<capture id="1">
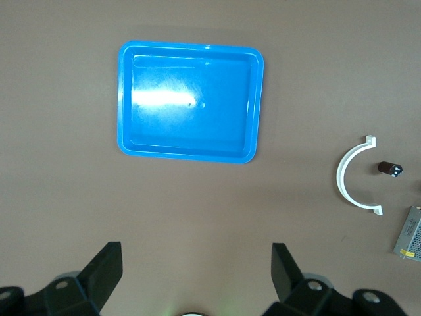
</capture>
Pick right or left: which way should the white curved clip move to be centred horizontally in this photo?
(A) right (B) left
B
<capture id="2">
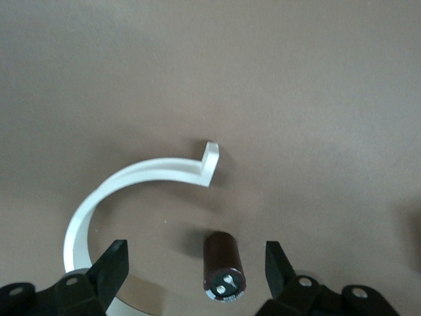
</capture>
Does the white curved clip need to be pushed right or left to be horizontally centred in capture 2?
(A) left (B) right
B
